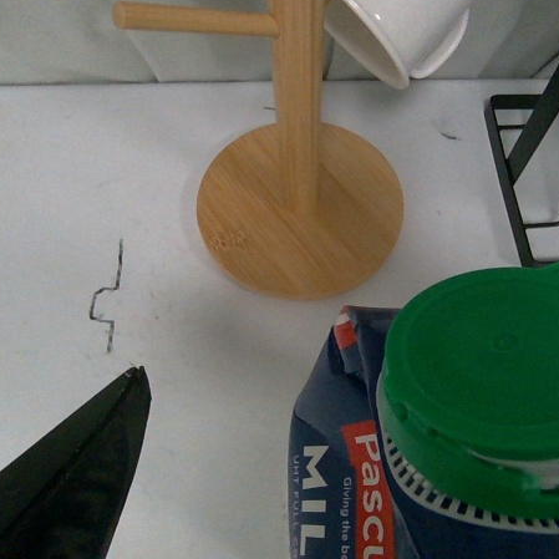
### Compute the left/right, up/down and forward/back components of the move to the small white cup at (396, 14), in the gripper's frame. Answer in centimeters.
Right by 2.7 centimeters; up by 5.9 centimeters; forward by 12.4 centimeters

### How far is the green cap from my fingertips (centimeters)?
4.5 centimeters

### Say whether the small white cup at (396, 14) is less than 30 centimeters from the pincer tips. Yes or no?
Yes

